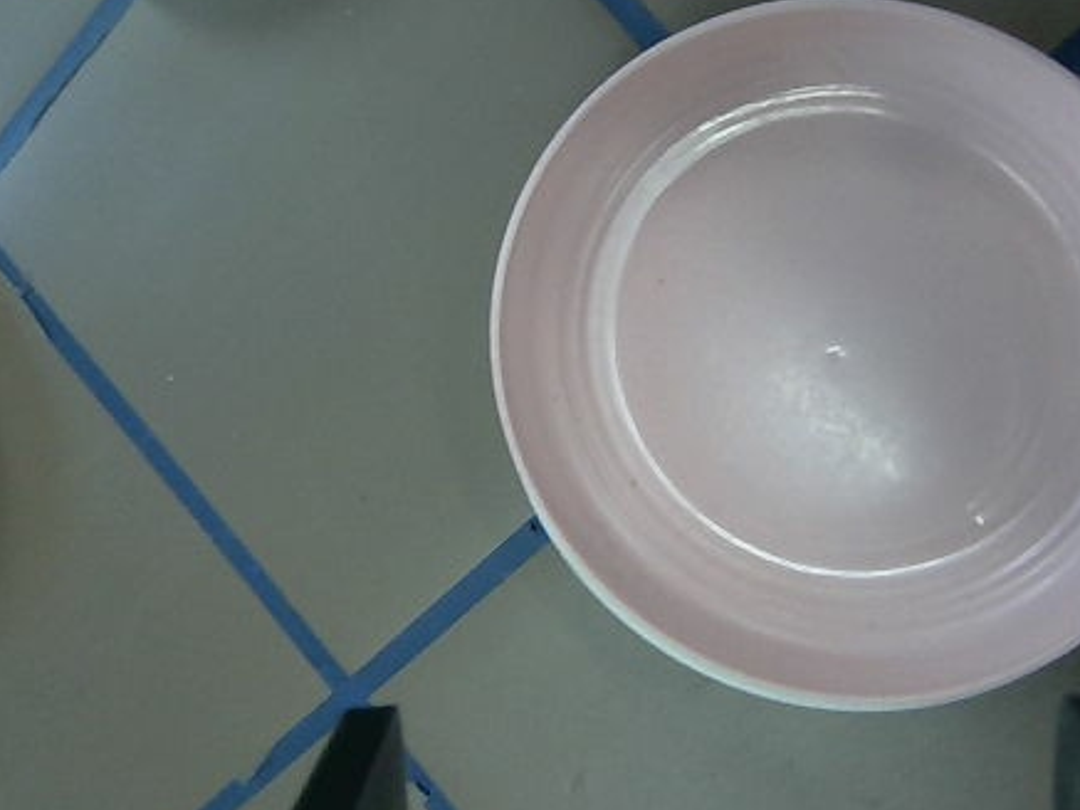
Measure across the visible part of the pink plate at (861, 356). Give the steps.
Actual size ≈ 20.3 cm
Opposite edges: (694, 27), (1018, 674)
Size in pixels = √((1018 − 694)² + (674 − 27)²) = 724 px
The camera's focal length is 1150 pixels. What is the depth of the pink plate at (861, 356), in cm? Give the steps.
Distance from the camera = focal length × actual size ÷ size in pixels = 1150 × 20.3 ÷ 724 = 32.2 cm
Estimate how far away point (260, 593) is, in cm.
42.4
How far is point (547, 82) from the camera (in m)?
0.368
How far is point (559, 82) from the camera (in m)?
0.367
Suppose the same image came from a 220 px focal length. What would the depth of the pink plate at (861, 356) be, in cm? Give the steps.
Distance from the camera = focal length × actual size ÷ size in pixels = 220 × 20.3 ÷ 724 = 6.2 cm
